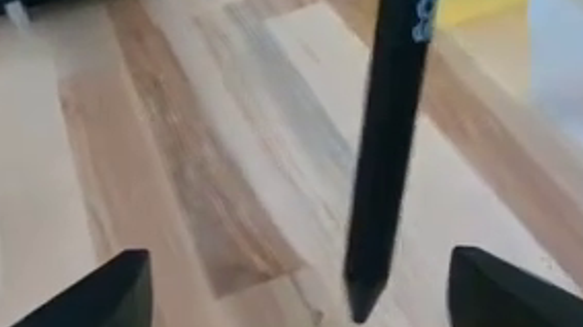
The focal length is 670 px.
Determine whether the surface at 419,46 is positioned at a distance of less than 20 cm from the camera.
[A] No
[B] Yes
[B] Yes

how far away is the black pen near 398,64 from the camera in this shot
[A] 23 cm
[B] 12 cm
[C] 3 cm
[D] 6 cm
[B] 12 cm

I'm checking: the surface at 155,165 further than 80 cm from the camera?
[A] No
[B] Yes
[A] No

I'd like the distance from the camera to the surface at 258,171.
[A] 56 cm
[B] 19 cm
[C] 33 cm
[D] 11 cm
[C] 33 cm

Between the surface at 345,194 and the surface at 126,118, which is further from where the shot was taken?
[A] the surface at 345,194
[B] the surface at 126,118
[B] the surface at 126,118

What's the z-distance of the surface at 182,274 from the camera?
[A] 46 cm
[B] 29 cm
[B] 29 cm

